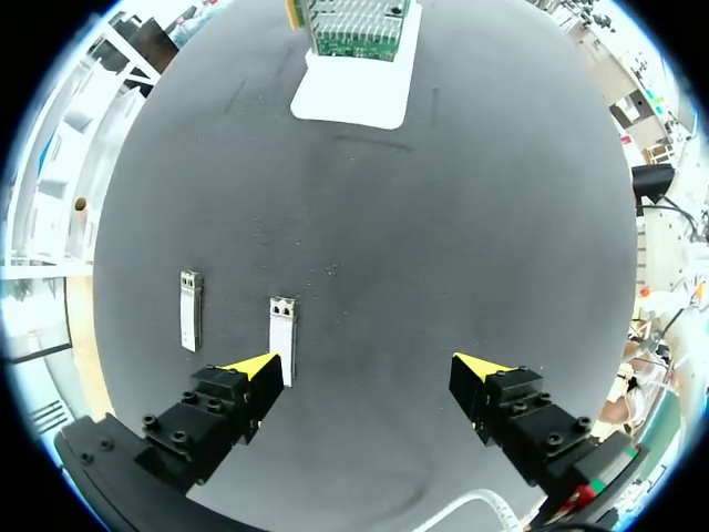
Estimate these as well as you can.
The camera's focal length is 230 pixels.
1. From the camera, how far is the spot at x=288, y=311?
12.9cm.
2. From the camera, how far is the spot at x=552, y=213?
14.0cm.
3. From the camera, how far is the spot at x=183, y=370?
13.2cm.
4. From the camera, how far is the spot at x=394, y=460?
13.6cm.
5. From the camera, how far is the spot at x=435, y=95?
13.8cm.
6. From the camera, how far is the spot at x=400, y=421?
13.7cm.
